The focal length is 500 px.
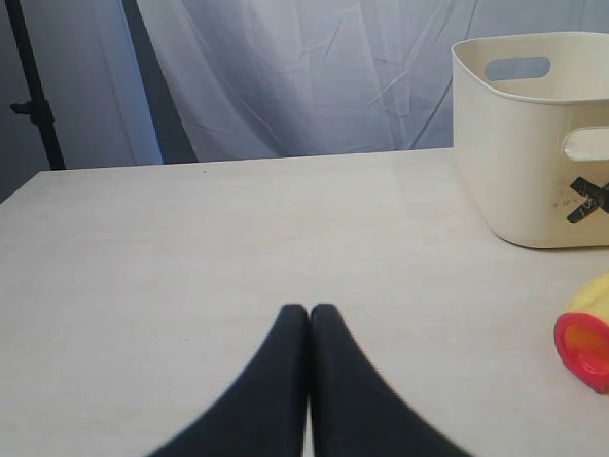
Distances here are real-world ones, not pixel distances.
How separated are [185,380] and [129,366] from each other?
0.05 m

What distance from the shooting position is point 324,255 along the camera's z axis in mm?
484

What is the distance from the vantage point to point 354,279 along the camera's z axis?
0.45m

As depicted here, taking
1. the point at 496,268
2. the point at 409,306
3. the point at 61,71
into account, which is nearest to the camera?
the point at 409,306

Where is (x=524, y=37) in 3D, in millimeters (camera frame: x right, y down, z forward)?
(253, -220, 578)

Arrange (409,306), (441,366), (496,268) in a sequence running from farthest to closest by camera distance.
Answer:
(496,268), (409,306), (441,366)

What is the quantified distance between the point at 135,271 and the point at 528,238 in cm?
36.5

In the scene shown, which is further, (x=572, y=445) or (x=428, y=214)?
(x=428, y=214)

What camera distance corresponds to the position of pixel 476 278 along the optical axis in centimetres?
43.7

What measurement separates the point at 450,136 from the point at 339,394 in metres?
0.79

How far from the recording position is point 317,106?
0.83 meters

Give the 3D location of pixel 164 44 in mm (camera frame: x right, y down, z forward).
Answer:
(-248, -325, 887)

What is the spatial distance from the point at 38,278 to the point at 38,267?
20 mm

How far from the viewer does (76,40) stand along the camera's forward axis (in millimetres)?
939

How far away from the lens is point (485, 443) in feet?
1.01

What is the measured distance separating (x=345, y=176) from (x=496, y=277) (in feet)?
0.80

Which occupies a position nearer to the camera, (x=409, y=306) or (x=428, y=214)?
(x=409, y=306)

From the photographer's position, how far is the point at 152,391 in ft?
1.19

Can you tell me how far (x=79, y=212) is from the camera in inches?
23.81

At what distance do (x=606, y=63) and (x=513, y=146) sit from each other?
9.14 inches

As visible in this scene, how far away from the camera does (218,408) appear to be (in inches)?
2.96

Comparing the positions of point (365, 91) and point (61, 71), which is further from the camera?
point (61, 71)

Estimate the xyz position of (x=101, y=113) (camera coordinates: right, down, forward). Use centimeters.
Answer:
(-41.0, -23.2, 102.1)
